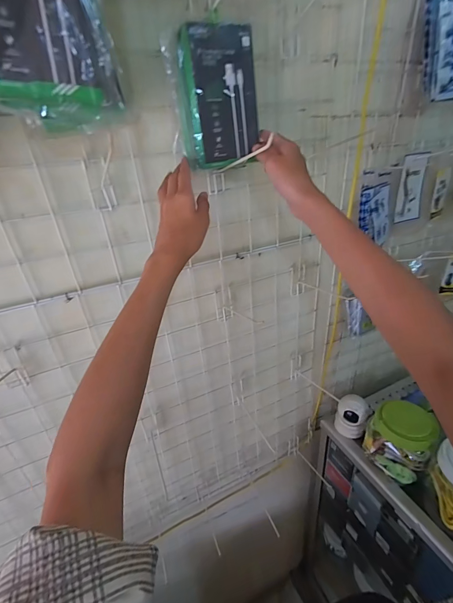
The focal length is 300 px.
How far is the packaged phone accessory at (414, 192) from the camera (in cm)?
66.6
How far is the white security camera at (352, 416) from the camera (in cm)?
79.0
